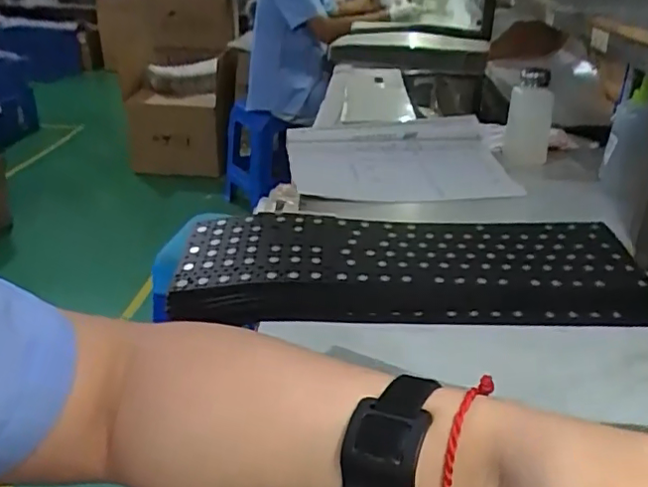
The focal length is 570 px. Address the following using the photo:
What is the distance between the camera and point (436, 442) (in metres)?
0.248

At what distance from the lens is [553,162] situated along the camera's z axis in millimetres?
849

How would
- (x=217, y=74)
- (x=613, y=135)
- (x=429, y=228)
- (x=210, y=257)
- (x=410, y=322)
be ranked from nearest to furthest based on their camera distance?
(x=410, y=322) < (x=210, y=257) < (x=429, y=228) < (x=613, y=135) < (x=217, y=74)

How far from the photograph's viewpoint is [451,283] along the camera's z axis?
20.00 inches

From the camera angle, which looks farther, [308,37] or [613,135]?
[308,37]

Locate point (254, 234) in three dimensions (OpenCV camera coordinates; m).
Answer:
(-0.067, -0.009, 0.557)

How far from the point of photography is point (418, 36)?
48.76 inches

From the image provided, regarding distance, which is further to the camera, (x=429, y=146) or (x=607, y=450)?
(x=429, y=146)

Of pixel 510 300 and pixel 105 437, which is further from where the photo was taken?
pixel 510 300

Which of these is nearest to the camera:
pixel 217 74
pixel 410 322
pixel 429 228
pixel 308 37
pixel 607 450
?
pixel 607 450

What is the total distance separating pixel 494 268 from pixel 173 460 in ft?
1.117

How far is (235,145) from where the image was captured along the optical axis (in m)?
2.356

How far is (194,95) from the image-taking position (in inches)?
91.63

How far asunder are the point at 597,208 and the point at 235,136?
5.859ft

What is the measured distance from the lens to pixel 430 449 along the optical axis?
0.247 meters

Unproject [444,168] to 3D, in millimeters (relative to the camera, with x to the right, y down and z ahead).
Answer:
(190, -119, 902)

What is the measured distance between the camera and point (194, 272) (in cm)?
51.7

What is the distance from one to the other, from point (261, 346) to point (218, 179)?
2.205 metres

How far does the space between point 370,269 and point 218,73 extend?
186.7 cm

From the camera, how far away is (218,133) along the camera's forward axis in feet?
7.935

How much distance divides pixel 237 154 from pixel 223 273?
1.944m

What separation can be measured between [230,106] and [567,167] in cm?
166.1

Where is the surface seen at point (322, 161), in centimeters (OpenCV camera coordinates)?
(-0.3, -11.5, 80.4)
